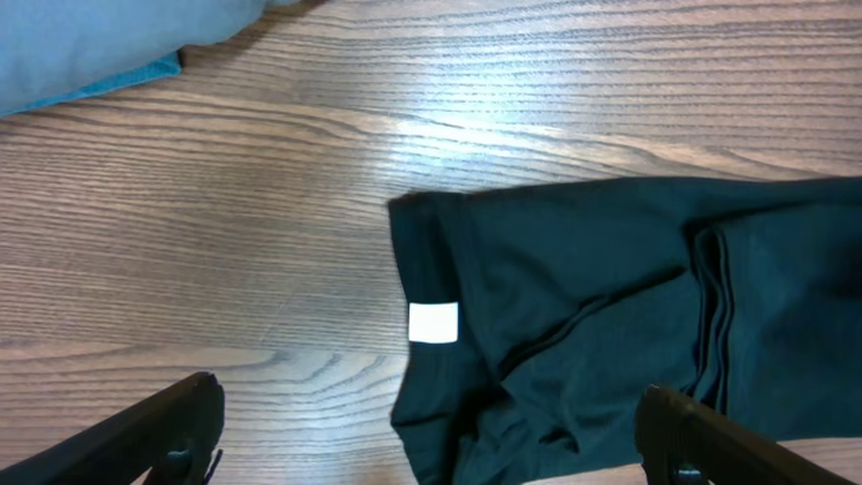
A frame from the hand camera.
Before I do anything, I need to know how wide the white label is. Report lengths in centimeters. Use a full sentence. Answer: The white label has a width of 3 cm.
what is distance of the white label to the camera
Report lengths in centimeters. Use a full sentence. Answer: From the look of it, the white label is 30 cm from the camera.
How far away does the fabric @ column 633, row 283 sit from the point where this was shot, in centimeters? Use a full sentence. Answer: The fabric @ column 633, row 283 appears at a camera distance of 30 cm.
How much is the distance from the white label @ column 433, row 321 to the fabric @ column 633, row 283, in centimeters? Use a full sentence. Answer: The vector from the white label @ column 433, row 321 to the fabric @ column 633, row 283 has a length of 14 cm.
